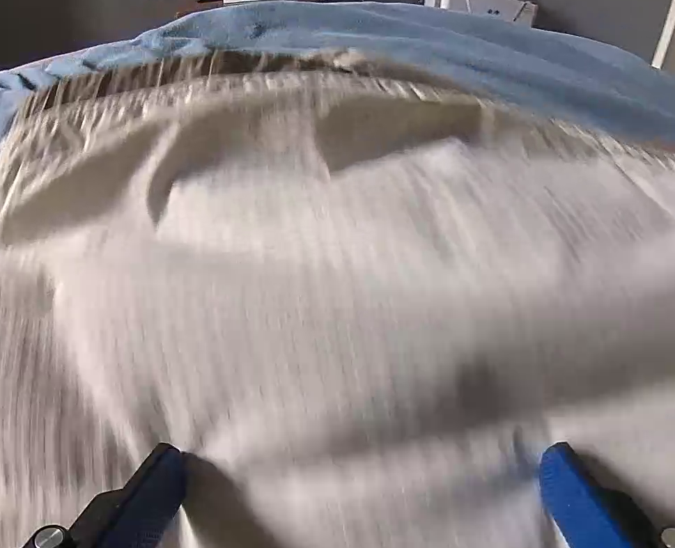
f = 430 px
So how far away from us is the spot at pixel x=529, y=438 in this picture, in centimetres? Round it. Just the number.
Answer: 11
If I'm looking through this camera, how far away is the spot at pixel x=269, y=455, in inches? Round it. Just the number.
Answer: 4
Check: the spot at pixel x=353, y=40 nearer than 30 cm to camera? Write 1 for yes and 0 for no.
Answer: 0
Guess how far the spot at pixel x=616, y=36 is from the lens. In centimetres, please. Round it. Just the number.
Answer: 135
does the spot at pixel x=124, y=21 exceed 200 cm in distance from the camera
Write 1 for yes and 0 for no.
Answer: 0
